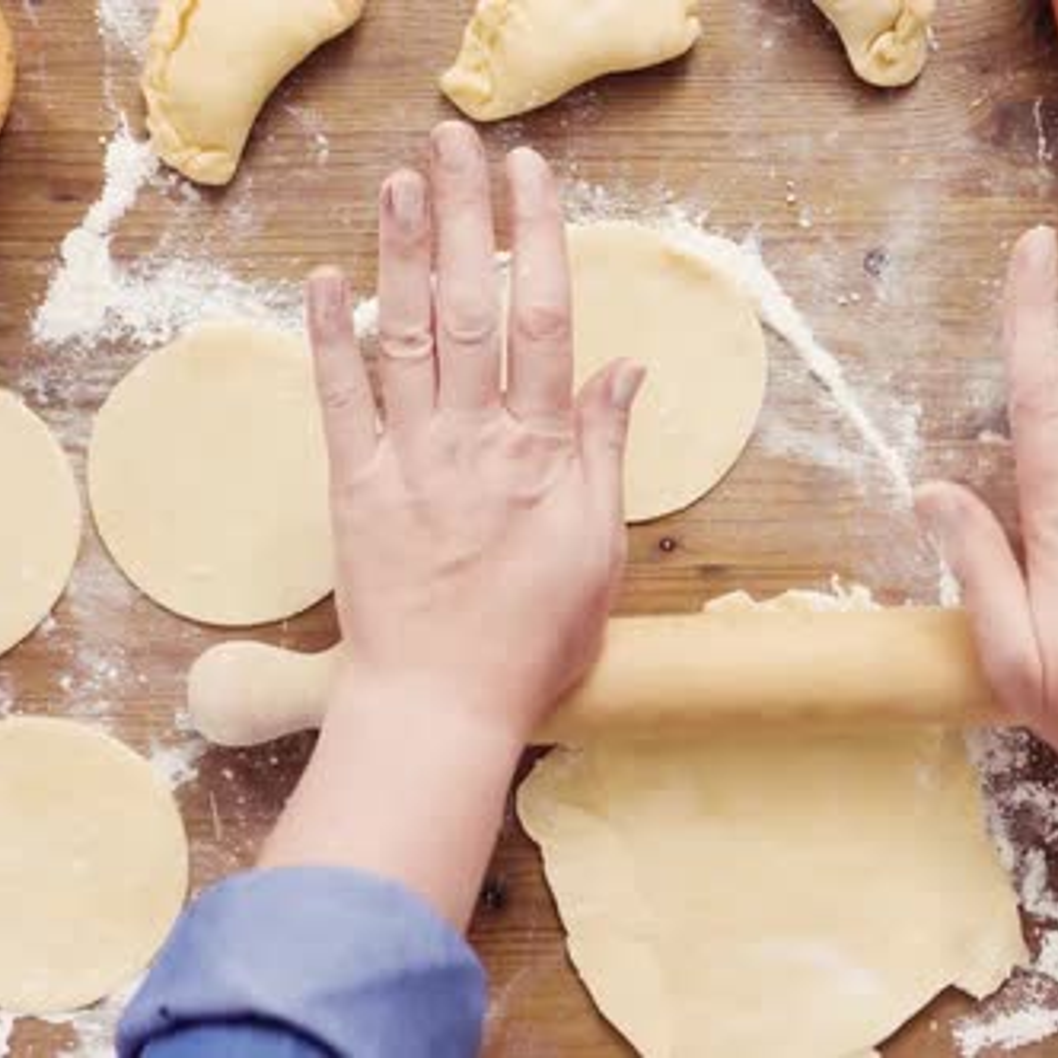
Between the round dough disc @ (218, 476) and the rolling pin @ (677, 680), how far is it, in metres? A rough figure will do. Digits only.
0.17

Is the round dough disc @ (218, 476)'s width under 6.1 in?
Yep

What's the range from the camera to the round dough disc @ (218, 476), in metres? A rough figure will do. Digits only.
0.91

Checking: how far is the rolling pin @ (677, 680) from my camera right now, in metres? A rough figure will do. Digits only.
0.85

